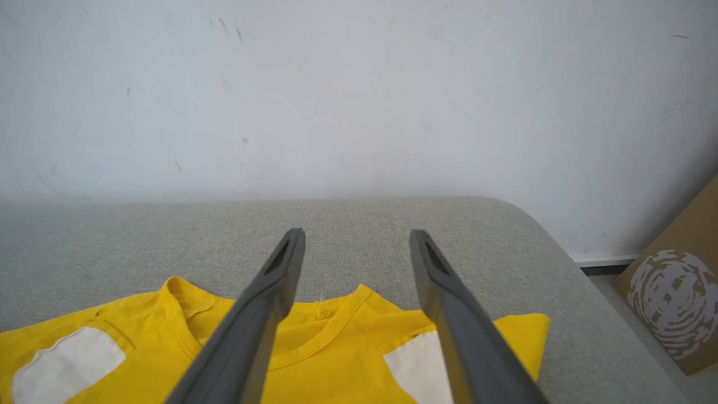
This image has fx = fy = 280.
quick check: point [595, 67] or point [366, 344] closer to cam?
Point [366, 344]

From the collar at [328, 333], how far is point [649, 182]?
Approximately 28.3 in

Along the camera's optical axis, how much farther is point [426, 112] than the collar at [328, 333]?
Approximately 8.3 in

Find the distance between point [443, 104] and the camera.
Approximately 16.8 in

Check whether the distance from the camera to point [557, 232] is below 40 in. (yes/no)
Yes

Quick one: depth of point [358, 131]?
Approximately 17.6 in

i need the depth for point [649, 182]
Approximately 21.4 in

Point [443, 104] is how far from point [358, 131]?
Approximately 5.5 in

